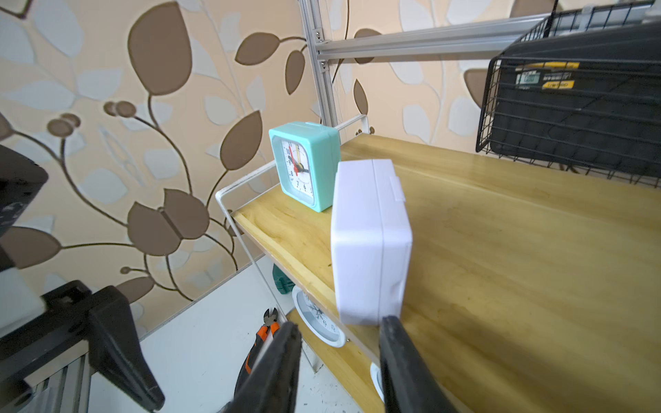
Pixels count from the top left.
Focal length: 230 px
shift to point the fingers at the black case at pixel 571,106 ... right 18 cm, up 7 cm
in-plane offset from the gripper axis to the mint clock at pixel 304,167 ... left 3 cm, up 3 cm
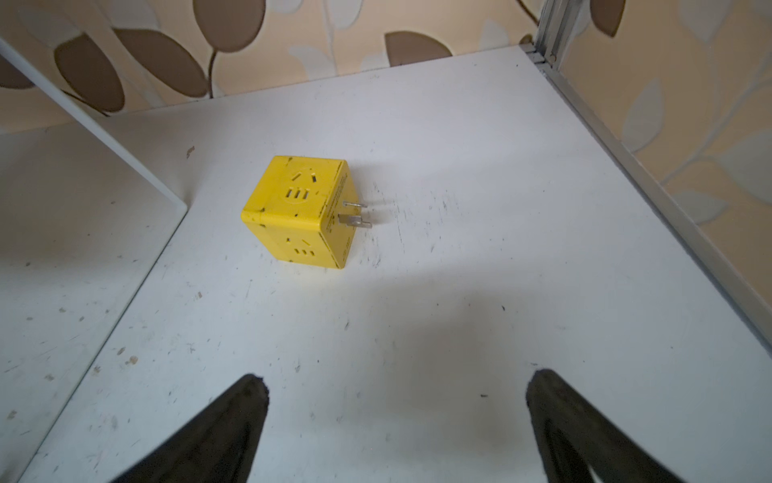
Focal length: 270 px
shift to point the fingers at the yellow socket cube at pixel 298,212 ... left 6 cm, up 2 cm
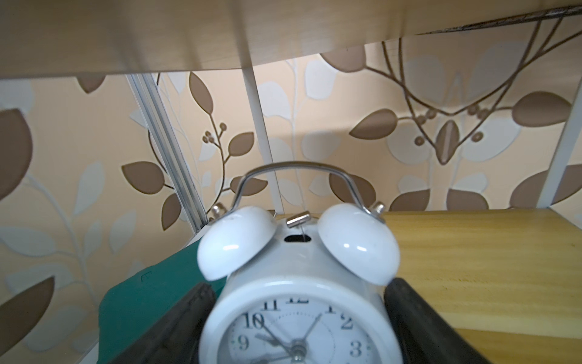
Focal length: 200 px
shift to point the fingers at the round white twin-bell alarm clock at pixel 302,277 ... right 0 cm, up 3 cm
